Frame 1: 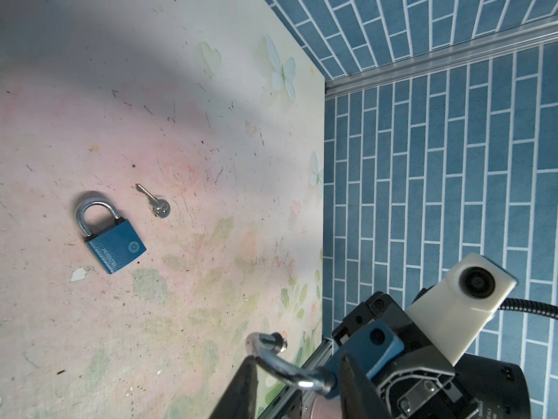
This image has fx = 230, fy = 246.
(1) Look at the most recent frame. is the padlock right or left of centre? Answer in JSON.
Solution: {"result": "left"}
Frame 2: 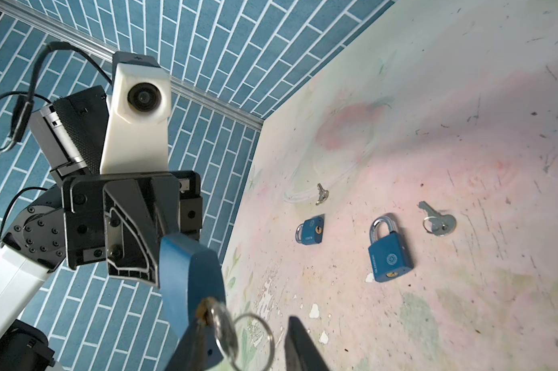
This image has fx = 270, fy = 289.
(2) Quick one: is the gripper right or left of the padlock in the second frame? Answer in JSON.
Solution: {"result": "left"}
